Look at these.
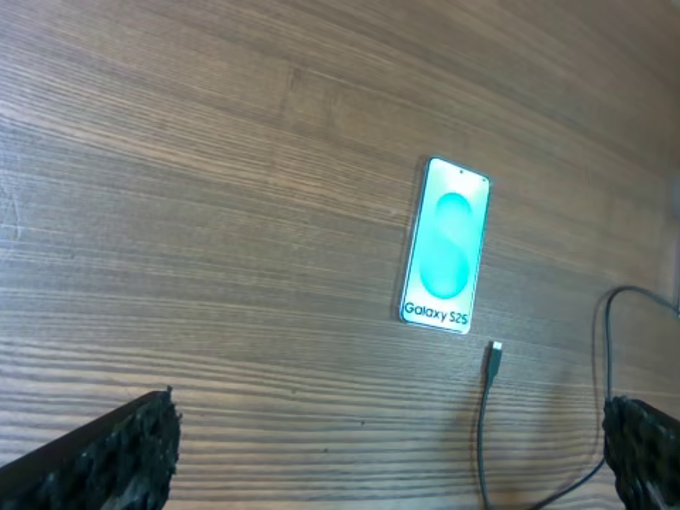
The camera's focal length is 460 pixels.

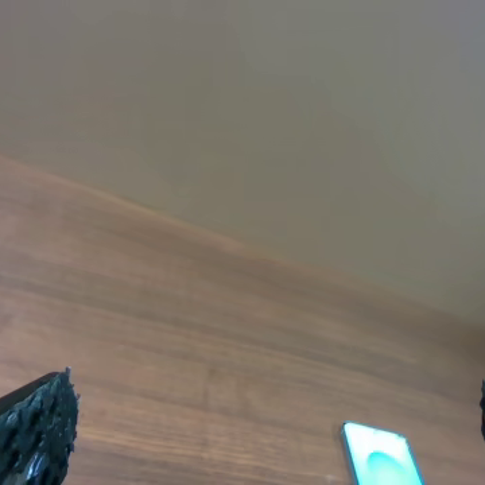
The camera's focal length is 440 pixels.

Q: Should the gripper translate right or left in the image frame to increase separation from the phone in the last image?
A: Left.
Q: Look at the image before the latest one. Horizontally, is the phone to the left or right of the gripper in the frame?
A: Right.
